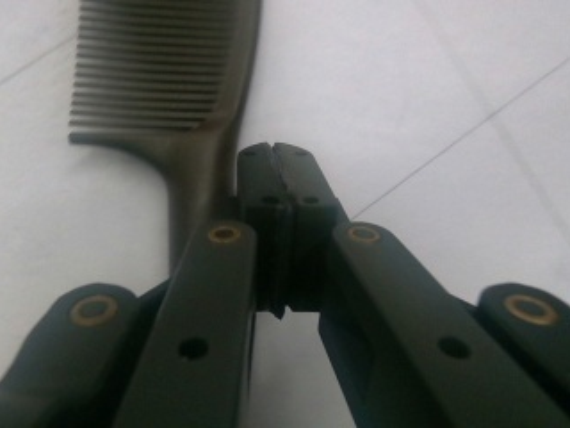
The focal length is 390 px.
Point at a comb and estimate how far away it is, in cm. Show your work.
Position in the image: (166, 49)
Edge pixels: (72, 121), (235, 136)
Apparent span = √((235 - 72)² + (136 - 121)²) = 164 px
Physical span ≈ 4.8 cm
Depth = focal length × physical span / apparent span = 390 × 4.8 / 164 = 11.4 cm
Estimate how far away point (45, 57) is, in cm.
11.3
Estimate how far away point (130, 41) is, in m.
0.114
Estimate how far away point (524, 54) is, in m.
0.128
